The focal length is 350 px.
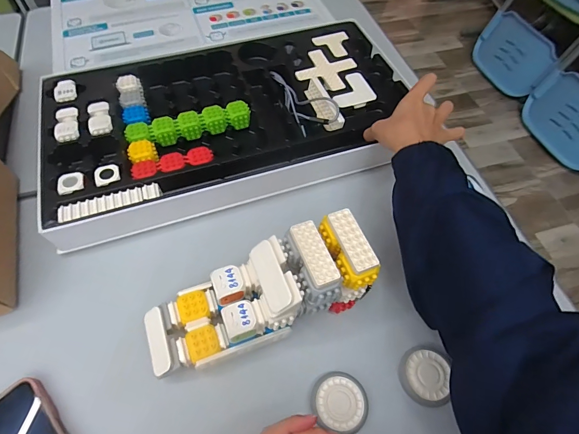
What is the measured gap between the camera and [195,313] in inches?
14.33

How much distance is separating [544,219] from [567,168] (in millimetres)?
251

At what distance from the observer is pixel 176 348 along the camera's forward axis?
348mm

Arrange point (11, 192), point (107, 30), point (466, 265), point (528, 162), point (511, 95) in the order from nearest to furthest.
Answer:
1. point (466, 265)
2. point (11, 192)
3. point (107, 30)
4. point (528, 162)
5. point (511, 95)

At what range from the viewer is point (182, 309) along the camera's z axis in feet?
1.194

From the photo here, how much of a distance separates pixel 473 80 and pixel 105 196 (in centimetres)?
174.5

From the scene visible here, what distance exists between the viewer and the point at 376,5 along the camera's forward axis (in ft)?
6.645

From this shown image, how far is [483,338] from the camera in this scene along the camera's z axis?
0.861ft

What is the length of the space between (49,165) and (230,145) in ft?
0.802

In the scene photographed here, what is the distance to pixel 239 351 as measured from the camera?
0.358 meters

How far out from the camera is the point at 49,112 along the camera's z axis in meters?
0.492

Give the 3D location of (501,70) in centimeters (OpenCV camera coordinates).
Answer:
(92.3, -63.8, 153.7)

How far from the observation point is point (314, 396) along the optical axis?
36.5 centimetres

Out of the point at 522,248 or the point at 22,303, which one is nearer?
the point at 522,248

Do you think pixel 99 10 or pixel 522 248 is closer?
pixel 522 248

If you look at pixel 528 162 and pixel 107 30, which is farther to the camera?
pixel 528 162

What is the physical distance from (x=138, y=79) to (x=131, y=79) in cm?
1.1

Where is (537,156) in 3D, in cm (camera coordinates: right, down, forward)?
(95.5, -23.3, 136.0)

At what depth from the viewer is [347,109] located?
52.9cm

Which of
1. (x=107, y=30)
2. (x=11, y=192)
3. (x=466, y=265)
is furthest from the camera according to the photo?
(x=107, y=30)

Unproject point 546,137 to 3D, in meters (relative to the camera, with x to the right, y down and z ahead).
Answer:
(1.004, -0.311, 1.381)

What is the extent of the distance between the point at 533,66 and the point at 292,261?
1627mm

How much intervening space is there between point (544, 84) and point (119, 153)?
1.615 meters
